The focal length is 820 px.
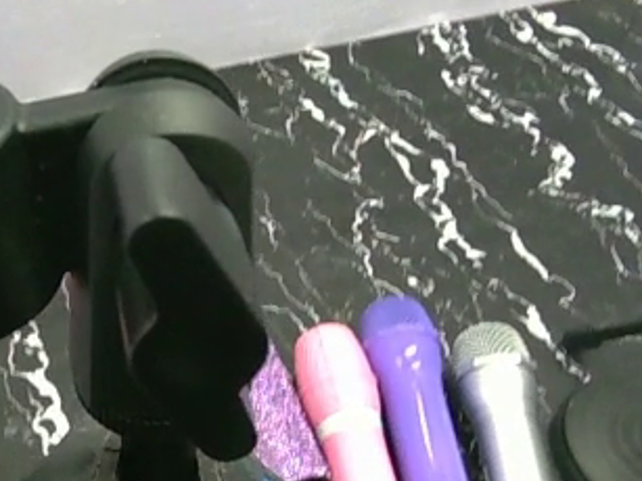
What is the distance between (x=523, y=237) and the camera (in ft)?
2.09

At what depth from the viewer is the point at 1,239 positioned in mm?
72

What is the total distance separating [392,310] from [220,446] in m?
0.43

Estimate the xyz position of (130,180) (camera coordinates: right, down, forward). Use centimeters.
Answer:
(-1.5, -0.5, 6.4)

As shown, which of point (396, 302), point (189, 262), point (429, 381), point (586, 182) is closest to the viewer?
point (189, 262)

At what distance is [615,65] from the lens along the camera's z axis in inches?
32.72

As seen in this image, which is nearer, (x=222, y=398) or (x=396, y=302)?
(x=222, y=398)

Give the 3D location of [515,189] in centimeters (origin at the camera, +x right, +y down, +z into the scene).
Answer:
(14.7, -3.8, 67.6)

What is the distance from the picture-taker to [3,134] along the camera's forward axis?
70 mm

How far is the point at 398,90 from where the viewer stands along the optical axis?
752 mm

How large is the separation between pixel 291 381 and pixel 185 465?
0.41 metres

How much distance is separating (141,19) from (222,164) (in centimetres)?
64.2

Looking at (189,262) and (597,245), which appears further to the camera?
(597,245)

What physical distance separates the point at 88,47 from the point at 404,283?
32.1 centimetres

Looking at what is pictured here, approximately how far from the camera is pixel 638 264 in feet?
2.09

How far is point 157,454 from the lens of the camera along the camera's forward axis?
0.319 feet

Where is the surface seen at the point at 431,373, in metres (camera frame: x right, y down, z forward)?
(0.062, 0.076, 0.482)

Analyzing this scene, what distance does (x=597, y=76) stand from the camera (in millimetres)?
814

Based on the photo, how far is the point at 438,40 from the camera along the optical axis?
823 mm

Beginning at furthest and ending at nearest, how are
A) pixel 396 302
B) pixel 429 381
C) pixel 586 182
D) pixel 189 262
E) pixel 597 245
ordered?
pixel 586 182 > pixel 597 245 > pixel 396 302 > pixel 429 381 > pixel 189 262

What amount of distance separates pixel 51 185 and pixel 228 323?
2.2cm

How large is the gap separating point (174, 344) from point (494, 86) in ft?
2.43
